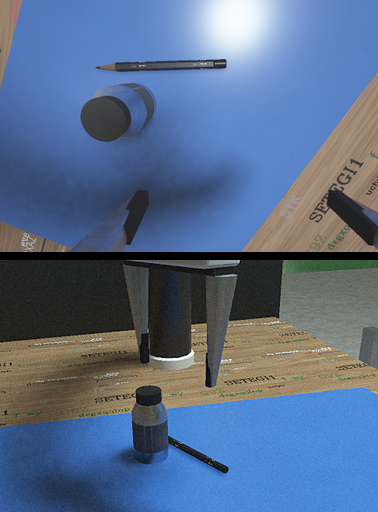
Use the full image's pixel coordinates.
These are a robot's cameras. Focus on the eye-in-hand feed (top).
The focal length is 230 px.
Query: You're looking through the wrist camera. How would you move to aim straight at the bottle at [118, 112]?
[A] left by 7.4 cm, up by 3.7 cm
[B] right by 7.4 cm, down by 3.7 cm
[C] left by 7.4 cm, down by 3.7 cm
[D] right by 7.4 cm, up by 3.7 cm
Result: A
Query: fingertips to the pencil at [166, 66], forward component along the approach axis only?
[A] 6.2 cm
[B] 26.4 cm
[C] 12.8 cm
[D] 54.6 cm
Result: C
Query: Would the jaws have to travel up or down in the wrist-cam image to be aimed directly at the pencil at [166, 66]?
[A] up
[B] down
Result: A
